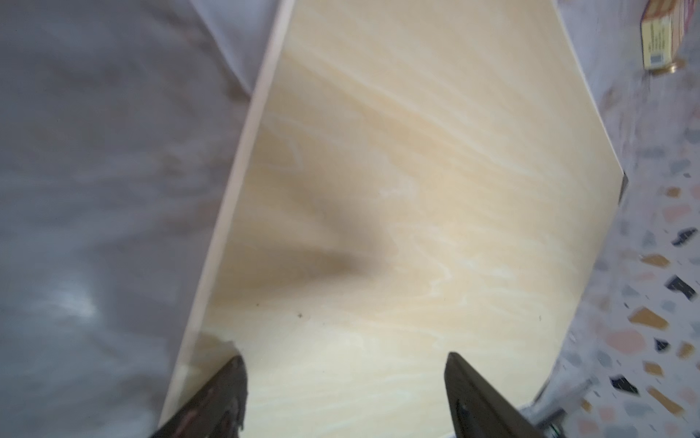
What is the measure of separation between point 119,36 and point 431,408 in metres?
0.251

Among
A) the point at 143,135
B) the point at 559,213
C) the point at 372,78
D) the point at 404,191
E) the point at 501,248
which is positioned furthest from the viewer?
the point at 559,213

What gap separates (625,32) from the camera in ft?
0.756

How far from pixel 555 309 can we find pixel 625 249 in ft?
0.993

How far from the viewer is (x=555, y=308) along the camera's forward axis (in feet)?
0.916

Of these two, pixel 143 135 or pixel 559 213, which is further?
pixel 559 213

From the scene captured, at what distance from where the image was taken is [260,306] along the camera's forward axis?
0.323ft

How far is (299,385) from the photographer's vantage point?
11.9 cm

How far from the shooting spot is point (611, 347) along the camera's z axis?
525 mm

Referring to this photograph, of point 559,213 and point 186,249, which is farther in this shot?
point 559,213

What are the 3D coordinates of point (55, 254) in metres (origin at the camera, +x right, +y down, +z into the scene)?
(-0.082, 0.008, 0.069)

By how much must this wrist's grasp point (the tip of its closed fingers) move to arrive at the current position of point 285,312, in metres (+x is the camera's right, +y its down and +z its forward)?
(-0.026, -0.015, 0.010)

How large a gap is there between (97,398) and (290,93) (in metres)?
0.116

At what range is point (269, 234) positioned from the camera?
0.094 meters

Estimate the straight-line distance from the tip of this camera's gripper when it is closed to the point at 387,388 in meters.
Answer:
0.079

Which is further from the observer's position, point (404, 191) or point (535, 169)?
point (535, 169)

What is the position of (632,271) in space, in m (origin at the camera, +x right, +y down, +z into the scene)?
(0.595, 0.091, 0.510)

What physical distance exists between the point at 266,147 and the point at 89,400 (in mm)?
97

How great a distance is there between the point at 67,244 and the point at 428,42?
149 mm

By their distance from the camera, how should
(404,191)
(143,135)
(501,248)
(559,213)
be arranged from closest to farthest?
1. (143,135)
2. (404,191)
3. (501,248)
4. (559,213)

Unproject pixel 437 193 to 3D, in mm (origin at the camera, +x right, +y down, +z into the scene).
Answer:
(51, -16, 136)

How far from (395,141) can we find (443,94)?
3.6 cm

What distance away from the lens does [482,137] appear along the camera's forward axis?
0.146 m

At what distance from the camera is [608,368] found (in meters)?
0.523

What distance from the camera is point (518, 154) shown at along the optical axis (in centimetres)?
17.1

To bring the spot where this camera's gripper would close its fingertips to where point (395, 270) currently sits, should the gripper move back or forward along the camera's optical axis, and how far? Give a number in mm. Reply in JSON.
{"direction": "forward", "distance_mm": 39}

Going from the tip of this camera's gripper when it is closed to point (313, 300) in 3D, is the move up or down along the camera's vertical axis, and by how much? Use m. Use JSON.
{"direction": "up", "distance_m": 0.018}
